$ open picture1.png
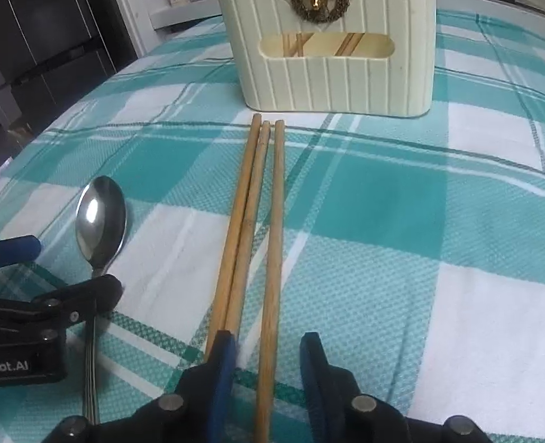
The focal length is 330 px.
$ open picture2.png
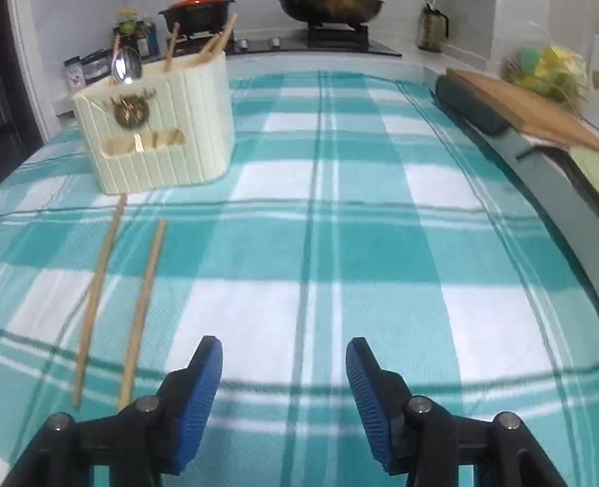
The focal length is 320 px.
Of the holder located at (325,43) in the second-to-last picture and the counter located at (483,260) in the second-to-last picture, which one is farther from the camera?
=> The holder, it's more distant.
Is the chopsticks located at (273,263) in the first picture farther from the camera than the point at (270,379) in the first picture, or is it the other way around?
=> Probably the chopsticks located at (273,263) in the first picture.
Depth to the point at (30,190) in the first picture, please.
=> It's 266 mm away.
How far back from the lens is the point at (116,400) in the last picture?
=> 143 mm from the camera.
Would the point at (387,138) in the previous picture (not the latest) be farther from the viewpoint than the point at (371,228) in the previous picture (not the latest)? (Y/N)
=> Y
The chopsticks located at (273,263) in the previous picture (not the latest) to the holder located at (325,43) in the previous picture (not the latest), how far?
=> roughly 158 mm
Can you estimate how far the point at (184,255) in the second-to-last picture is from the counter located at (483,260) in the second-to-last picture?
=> My estimate is 151 mm.
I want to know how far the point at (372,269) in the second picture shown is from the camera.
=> The point at (372,269) in the second picture shown sits about 220 mm away.
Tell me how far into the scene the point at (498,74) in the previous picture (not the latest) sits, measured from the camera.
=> Around 274 mm.
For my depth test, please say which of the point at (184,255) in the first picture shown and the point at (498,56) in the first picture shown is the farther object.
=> The point at (498,56) in the first picture shown.
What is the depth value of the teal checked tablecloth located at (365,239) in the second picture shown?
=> Looks like 244 mm.
